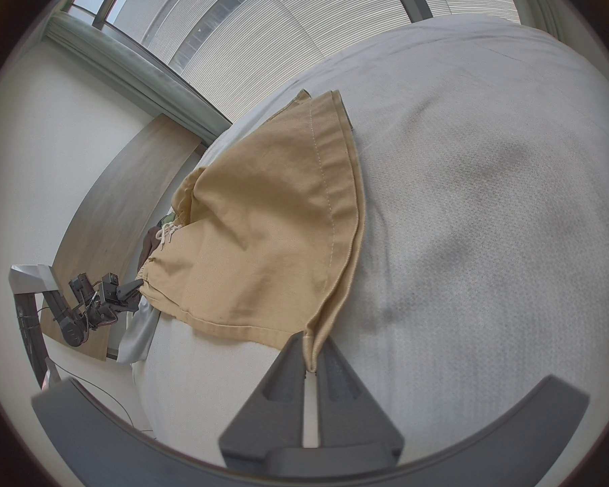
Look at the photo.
**Which one is deeper in the image, point (x=389, y=137) or point (x=171, y=164)?**
point (x=171, y=164)

**Can you tell how far point (x=363, y=260) is from the camera?**
3.5 inches

**Tell me: point (x=281, y=259) or point (x=228, y=158), which is nearer the camera?**
point (x=281, y=259)

**distance from camera to point (x=222, y=103)?**
36.3 inches

**Compute the depth of point (x=163, y=198) in camera coordinates.**
34.3 inches

**How far would I have to move to get from point (x=222, y=103) to point (x=228, y=158) in a straight line?**
49.7 inches

